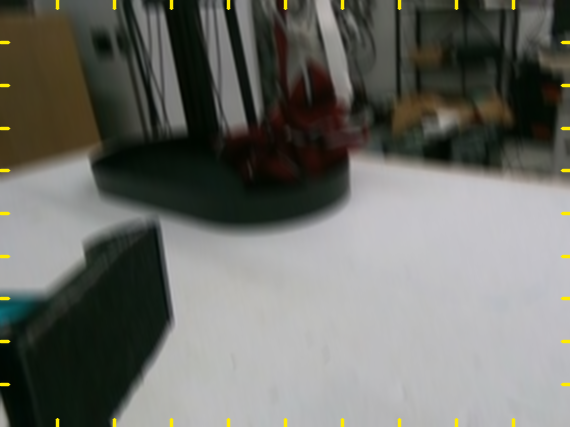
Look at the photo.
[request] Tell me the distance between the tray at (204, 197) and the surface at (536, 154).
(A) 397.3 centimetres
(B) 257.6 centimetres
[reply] B
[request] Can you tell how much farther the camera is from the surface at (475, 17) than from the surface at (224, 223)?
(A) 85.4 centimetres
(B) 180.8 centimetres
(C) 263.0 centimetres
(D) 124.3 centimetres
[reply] C
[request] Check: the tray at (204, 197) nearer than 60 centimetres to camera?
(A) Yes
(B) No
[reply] A
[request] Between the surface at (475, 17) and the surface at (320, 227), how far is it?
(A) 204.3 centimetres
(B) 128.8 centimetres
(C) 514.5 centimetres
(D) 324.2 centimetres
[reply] D
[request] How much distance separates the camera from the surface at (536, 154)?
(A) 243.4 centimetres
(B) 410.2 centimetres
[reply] A
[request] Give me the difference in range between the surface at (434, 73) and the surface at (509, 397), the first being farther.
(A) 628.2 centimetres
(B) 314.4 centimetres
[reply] B
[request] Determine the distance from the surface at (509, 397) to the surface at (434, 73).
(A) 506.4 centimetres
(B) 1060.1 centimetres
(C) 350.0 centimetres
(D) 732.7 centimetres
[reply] C
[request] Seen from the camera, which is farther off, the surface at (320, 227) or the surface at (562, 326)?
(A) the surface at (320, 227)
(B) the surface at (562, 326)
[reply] A
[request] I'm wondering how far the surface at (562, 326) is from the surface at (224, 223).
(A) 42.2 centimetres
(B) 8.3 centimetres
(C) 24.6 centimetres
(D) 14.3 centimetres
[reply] C
